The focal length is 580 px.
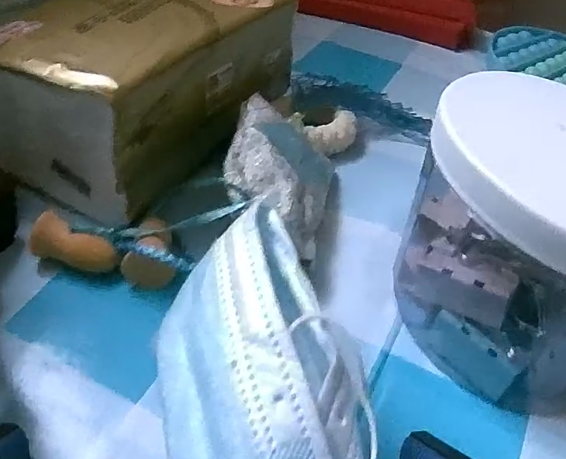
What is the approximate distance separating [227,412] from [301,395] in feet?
0.055

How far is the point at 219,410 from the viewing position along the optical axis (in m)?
0.122

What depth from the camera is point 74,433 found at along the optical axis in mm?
144

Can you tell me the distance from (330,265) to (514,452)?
0.090m

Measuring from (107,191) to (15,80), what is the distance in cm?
5.3

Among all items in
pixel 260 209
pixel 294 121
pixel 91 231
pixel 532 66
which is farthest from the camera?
pixel 532 66

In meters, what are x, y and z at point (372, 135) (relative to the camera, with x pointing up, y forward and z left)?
(0.046, 0.278, -0.044)

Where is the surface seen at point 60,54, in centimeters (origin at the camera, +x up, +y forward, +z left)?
(6.4, 18.7, 7.6)

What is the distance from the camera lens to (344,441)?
0.119m

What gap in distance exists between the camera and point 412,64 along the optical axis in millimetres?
354

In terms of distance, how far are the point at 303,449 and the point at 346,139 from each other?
170 mm

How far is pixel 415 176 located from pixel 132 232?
129 millimetres

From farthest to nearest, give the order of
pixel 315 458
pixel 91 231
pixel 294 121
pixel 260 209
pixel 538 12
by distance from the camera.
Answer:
pixel 538 12 > pixel 294 121 > pixel 91 231 > pixel 260 209 > pixel 315 458

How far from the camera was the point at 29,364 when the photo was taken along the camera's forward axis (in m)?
0.159

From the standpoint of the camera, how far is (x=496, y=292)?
0.149 meters

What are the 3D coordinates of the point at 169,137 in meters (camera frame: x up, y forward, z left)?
(0.034, 0.205, 0.041)

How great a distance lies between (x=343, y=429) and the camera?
120 millimetres

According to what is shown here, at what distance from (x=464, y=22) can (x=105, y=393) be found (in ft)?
1.150

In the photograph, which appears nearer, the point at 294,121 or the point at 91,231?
the point at 91,231

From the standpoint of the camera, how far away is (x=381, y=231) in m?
0.223

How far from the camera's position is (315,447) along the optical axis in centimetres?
11.3

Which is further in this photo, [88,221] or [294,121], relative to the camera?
[294,121]

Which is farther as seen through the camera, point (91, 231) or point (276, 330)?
point (91, 231)
